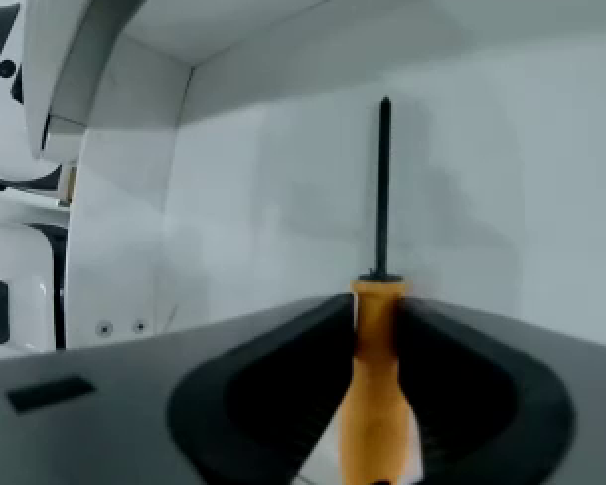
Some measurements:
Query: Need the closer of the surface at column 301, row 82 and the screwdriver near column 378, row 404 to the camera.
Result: screwdriver near column 378, row 404
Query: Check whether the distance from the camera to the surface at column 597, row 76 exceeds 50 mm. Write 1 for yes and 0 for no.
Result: 1
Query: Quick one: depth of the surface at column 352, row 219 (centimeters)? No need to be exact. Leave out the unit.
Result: 14
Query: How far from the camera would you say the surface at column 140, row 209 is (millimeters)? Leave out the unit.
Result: 274
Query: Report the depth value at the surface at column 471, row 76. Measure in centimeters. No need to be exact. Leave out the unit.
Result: 10
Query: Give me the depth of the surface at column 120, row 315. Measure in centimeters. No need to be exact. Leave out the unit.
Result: 27
